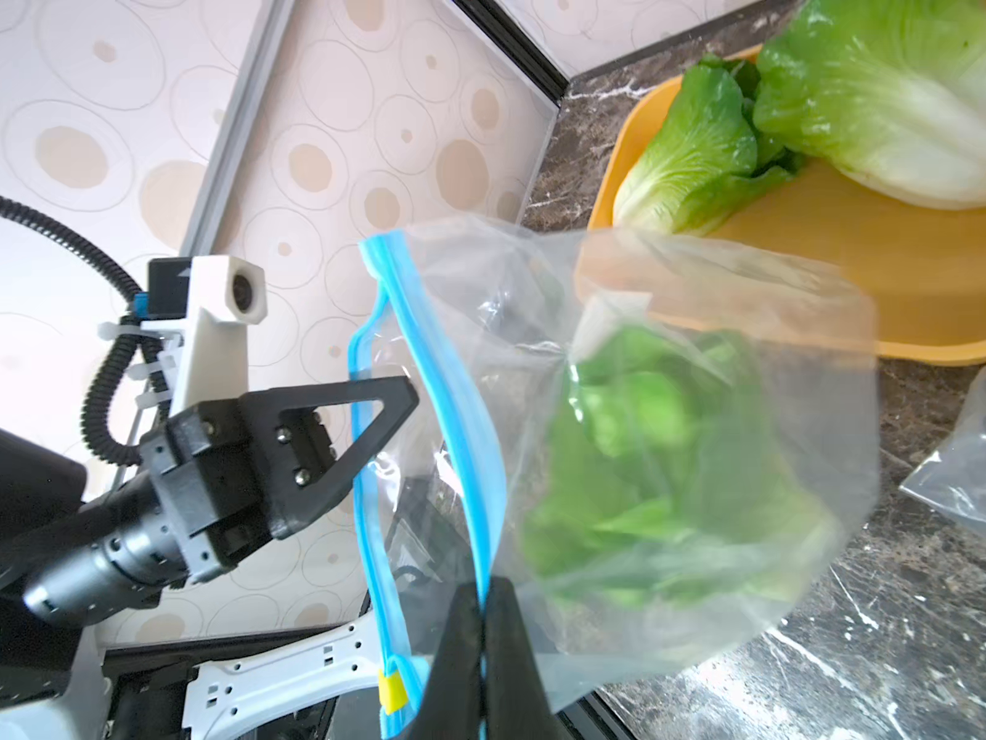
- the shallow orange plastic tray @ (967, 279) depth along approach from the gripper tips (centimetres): 22.3
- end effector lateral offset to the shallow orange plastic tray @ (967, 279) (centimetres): 33.6 right
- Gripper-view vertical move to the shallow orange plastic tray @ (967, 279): up
